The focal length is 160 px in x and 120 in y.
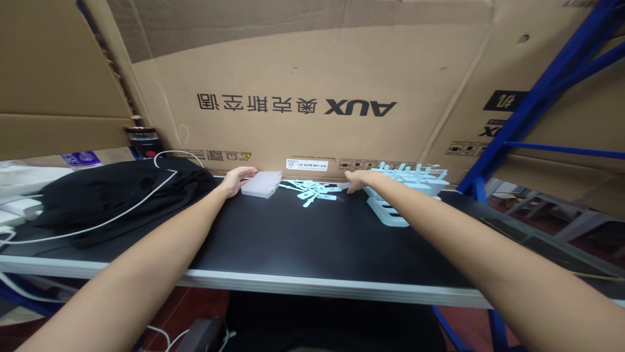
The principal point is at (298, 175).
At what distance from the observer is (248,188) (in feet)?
1.434

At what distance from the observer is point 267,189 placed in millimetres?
426

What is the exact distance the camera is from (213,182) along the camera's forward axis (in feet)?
1.635

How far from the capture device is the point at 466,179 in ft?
1.781

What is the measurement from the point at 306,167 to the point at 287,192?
0.140 meters

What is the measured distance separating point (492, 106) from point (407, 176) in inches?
12.78

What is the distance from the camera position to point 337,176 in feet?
1.833

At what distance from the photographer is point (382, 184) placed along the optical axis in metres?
0.313

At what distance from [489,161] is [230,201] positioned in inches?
31.61

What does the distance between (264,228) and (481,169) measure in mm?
720

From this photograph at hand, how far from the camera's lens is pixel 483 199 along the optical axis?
20.57 inches

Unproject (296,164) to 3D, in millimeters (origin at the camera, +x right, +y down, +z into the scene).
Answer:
(-8, -52, 540)

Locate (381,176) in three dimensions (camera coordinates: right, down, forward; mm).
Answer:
(181, 3, 337)

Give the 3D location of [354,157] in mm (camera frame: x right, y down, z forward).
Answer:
(189, -82, 525)

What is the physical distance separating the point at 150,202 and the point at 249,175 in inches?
10.02

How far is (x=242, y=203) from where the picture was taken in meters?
0.405

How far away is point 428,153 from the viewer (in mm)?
503
